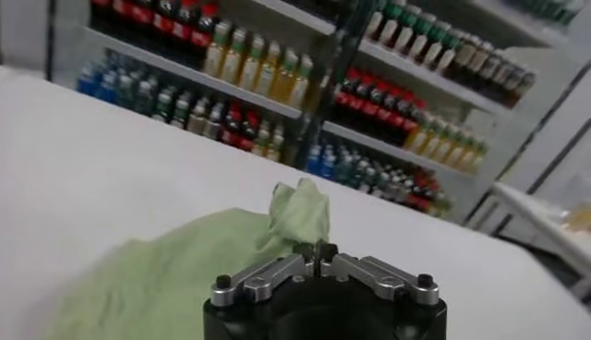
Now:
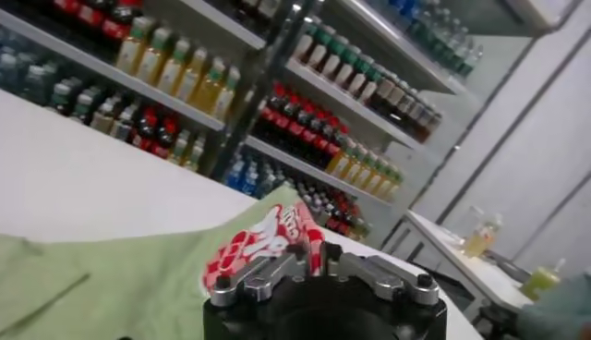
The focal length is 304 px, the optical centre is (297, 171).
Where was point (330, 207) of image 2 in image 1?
[408, 183]
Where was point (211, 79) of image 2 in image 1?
[286, 71]
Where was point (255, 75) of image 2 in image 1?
[327, 61]
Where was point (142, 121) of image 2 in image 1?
[228, 117]
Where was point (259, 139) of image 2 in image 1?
[334, 122]
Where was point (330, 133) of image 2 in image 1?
[405, 109]
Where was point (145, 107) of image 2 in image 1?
[230, 105]
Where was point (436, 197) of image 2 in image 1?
[528, 164]
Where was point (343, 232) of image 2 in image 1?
[423, 208]
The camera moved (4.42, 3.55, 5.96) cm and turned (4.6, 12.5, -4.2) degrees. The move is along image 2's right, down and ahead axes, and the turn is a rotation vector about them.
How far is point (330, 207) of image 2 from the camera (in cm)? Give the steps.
In image 1: (408, 183)
Lens distortion: small
Without the rotation = (408, 183) rotated by (-4.6, -12.5, 4.2) degrees = (336, 212)
Disparity in x = 336 - 330 = 6 px, too small to triangulate
Depth ≈ 154.5 cm
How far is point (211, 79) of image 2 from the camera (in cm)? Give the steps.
In image 1: (286, 71)
Lens distortion: small
Without the rotation = (286, 71) rotated by (-4.6, -12.5, 4.2) degrees = (226, 92)
Disparity in x = 226 - 211 = 15 px
Pixels from centre = 226 - 297 = -71 px
Depth = (focal length * move right - pixels from centre * move ahead) / disparity = (304 * 4.42 - (-71) * 5.96) / 15 = (1343.68 - (-423.16)) / 15 = 1766.84 / 15 = 117.8 cm
